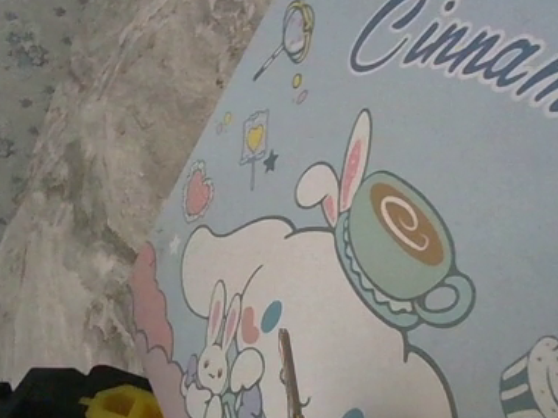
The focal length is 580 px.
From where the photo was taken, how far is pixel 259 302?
5.29 inches

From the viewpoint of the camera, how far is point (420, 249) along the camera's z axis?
0.334ft

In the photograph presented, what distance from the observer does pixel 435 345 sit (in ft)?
0.307

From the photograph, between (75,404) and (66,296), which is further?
(66,296)

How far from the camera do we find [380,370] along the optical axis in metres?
0.101

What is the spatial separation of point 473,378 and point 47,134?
0.609 m

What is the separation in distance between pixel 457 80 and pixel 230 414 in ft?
0.287

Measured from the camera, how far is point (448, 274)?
9.6cm

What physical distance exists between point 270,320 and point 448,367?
0.160 feet

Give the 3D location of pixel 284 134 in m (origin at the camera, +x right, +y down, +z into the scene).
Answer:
(0.002, -0.019, 0.146)

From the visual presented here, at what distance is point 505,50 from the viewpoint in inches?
3.94

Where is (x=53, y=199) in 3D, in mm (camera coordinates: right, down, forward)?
(-208, -8, 541)

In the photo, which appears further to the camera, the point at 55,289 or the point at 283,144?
the point at 55,289

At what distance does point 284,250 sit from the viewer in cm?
13.3

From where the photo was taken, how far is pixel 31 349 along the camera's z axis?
0.472m

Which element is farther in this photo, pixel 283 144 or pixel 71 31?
pixel 71 31

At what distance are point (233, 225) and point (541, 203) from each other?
85mm

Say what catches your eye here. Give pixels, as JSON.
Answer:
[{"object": "key", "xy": [290, 383]}]
